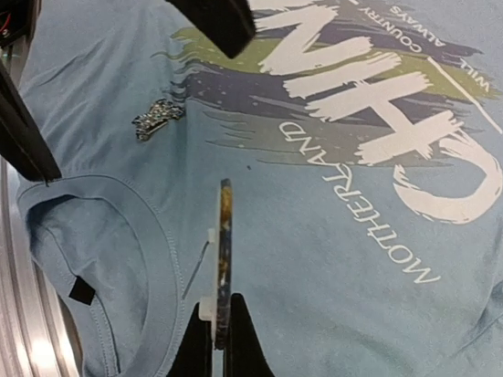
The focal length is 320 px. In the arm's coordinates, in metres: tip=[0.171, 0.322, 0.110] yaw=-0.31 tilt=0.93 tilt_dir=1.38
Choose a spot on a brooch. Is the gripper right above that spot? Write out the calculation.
Brooch: at (163, 111)
Where the gripper would land: (232, 308)
Gap right in the picture ≈ -0.048 m
Gap up in the picture ≈ 0.146 m
Picture right, in the arm's axes = (cos(yaw), sin(yaw)) = (cos(-0.31), sin(-0.31)) = (0.952, -0.305)
Picture up, in the arm's axes = (-sin(yaw), cos(yaw)) = (0.305, 0.952)
Move = gap right × picture right + gap up × picture up = -0.048 × (0.952, -0.305) + 0.146 × (0.305, 0.952) = (-0.001, 0.154) m
New position = tip + move = (0.171, 0.322) + (-0.001, 0.154) = (0.170, 0.476) m
Length of the move = √((-0.001)² + 0.154²) = 0.154 m
Lined up (within 0.02 m)? 0.154 ≥ 0.02, so no
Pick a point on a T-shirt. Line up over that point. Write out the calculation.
T-shirt: at (354, 125)
Where the gripper would land: (232, 308)
Gap right in the picture ≈ 0.098 m
Gap up in the picture ≈ 0.121 m
Picture right, in the arm's axes = (cos(yaw), sin(yaw)) = (cos(-0.31), sin(-0.31)) = (0.952, -0.305)
Picture up, in the arm's axes = (-sin(yaw), cos(yaw)) = (0.305, 0.952)
Move = gap right × picture right + gap up × picture up = 0.098 × (0.952, -0.305) + 0.121 × (0.305, 0.952) = (0.130, 0.085) m
New position = tip + move = (0.171, 0.322) + (0.130, 0.085) = (0.301, 0.407) m
Length of the move = √(0.130² + 0.085²) = 0.155 m
Lined up to begin with (within 0.02 m)? 0.155 ≥ 0.02, so no
